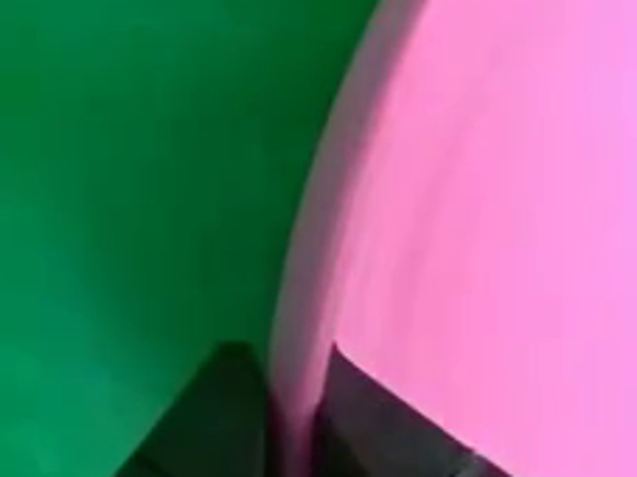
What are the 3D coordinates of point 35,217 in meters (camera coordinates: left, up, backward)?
(0.046, 0.003, -0.142)

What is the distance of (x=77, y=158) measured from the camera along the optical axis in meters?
0.142

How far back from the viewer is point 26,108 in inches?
5.37

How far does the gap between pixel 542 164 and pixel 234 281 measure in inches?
2.17

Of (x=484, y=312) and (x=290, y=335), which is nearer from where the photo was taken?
(x=290, y=335)

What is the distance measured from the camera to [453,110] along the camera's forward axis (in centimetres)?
12.5

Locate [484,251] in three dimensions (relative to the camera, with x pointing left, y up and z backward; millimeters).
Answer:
(-23, -2, -136)

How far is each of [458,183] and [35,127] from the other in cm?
6.5

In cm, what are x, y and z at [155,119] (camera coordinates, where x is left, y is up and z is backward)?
(2.7, 1.9, -14.6)

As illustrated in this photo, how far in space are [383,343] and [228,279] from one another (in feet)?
0.137

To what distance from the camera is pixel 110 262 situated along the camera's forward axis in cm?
14.9

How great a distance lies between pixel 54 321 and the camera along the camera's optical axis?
14.8cm

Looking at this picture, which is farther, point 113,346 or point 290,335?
point 113,346

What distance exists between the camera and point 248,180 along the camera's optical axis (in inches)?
6.14

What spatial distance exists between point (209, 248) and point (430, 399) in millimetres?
47

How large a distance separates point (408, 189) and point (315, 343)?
0.122ft

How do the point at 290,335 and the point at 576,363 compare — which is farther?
the point at 576,363

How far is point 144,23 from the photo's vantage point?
141mm

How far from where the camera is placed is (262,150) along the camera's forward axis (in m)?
0.155

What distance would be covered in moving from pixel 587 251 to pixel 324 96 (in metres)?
0.049

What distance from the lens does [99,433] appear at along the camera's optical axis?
0.157 m
